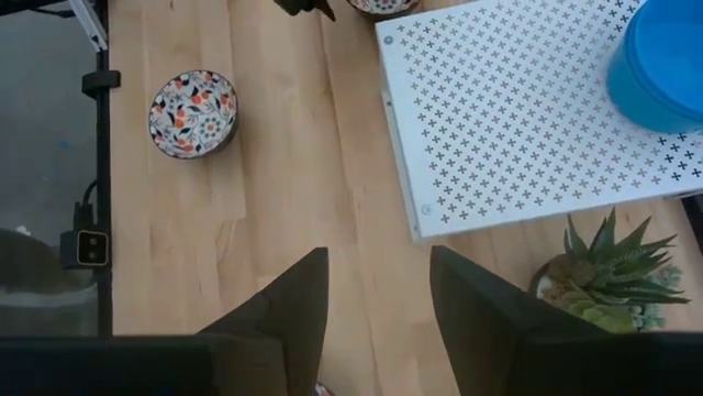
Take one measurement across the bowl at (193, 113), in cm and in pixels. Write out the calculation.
Physical span ≈ 11.4 cm
Edge pixels: (193, 70), (193, 157)
Span in pixels = 157 − 70 = 87 px
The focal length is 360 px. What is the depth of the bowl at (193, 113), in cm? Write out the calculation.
Distance = focal length × physical span / span in pixels = 360 × 11.4 / 87 = 47.2 cm
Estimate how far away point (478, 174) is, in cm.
31.4
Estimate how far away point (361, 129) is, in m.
0.478
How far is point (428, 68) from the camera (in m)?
0.339
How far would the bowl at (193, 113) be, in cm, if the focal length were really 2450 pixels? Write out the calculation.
Distance = focal length × physical span / span in pixels = 2450 × 11.4 / 87 = 321.0 cm
